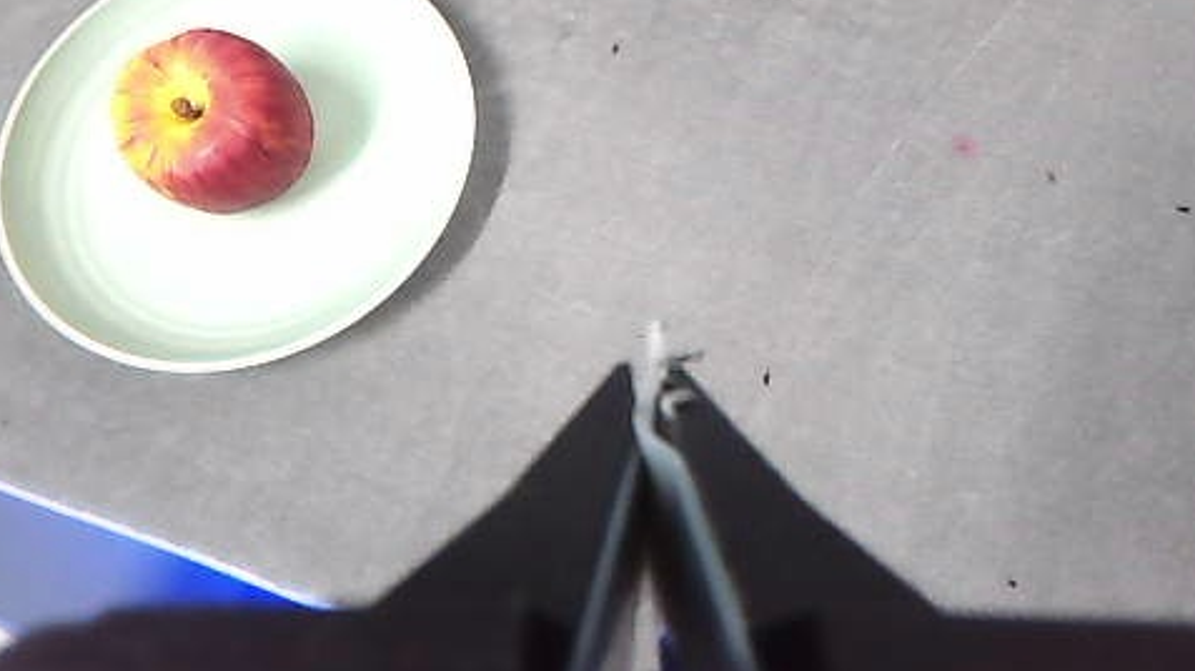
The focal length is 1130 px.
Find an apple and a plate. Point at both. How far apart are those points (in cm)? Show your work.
Apple: pixel (211, 111), depth ≈ 42.4 cm
Plate: pixel (166, 286), depth ≈ 46.2 cm
Difference across the image ≈ 7.7 cm
Depth difference = 46.2 - 42.4 = 3.8 cm
Straight-line distance = √(difference across the image² + depth difference²) = √(7.7² + 3.8²) = 8.6 cm
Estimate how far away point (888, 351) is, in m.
0.446
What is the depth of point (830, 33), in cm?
50.9
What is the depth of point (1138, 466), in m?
0.424
